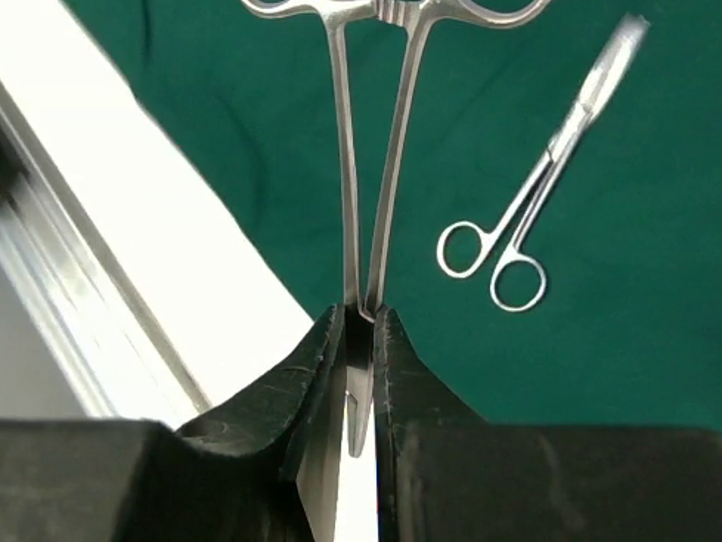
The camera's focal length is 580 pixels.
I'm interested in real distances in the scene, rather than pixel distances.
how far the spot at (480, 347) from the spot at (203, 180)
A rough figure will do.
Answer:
Approx. 23 centimeters.
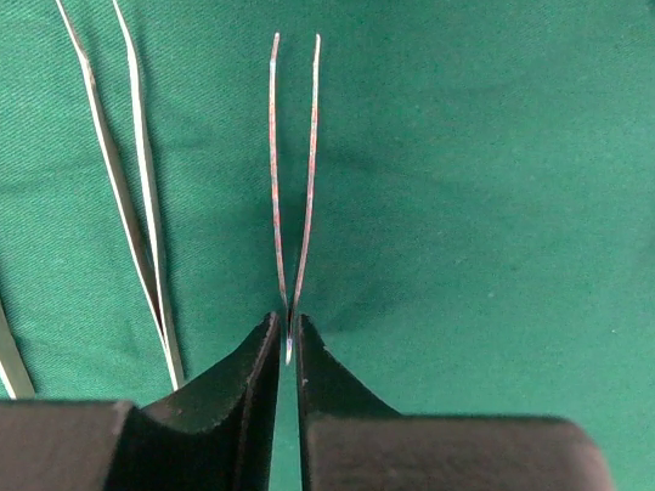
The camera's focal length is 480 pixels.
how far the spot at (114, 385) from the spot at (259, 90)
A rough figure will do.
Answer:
Approx. 10 centimeters.
